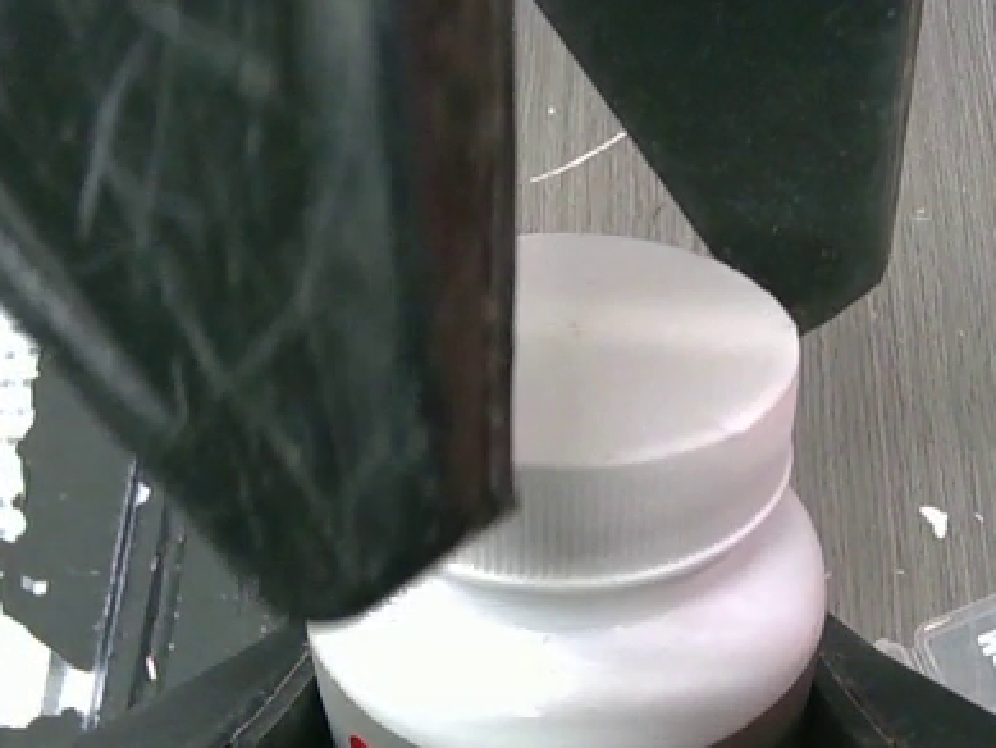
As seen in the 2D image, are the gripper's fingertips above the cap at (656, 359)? No.
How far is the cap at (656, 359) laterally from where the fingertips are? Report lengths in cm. The arm's lateral step to align the jaws with the cap at (656, 359) is 0.8 centimetres to the right.
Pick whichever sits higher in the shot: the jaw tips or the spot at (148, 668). In the shot, the jaw tips appear higher than the spot at (148, 668).
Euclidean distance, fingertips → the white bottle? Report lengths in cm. The distance from the fingertips to the white bottle is 6.7 centimetres.
